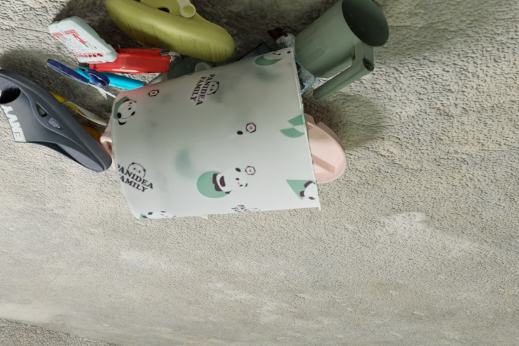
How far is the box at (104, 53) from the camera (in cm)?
93.4
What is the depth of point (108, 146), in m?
1.111
